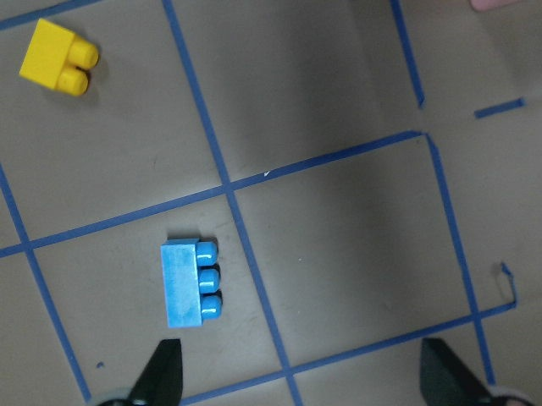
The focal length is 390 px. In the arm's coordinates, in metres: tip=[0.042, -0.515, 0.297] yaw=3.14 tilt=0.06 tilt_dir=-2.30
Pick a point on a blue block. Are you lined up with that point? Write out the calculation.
Blue block: pixel (189, 283)
Spot straight below the gripper: (276, 235)
Gap right in the picture: about -0.098 m
Gap up in the picture: about -0.046 m
Picture right, in the arm's axes = (cos(yaw), sin(yaw)) = (cos(3.14), sin(3.14)) = (-1.000, 0.002)
Picture up, in the arm's axes = (-sin(yaw), cos(yaw)) = (-0.002, -1.000)
Move = gap right * picture right + gap up * picture up = -0.098 * (-1.000, 0.002) + (-0.046) * (-0.002, -1.000) = (0.098, 0.046) m
Goal = tip + move = (0.042, -0.515) + (0.098, 0.046) = (0.140, -0.469) m
Length of the move = sqrt(0.098^2 + 0.046^2) = 0.108 m
Lined up (within 0.02 m)? 0.108 >= 0.02, so no
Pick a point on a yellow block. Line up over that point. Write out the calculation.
Yellow block: pixel (57, 54)
Spot straight below the gripper: (276, 235)
Gap right in the picture: about -0.220 m
Gap up in the picture: about 0.198 m
Picture right, in the arm's axes = (cos(yaw), sin(yaw)) = (cos(3.14), sin(3.14)) = (-1.000, 0.002)
Picture up, in the arm's axes = (-sin(yaw), cos(yaw)) = (-0.002, -1.000)
Move = gap right * picture right + gap up * picture up = -0.220 * (-1.000, 0.002) + 0.198 * (-0.002, -1.000) = (0.220, -0.198) m
Goal = tip + move = (0.042, -0.515) + (0.220, -0.198) = (0.262, -0.713) m
Length of the move = sqrt(0.220^2 + (-0.198)^2) = 0.296 m
Lined up before moving (within 0.02 m)? 0.296 >= 0.02, so no
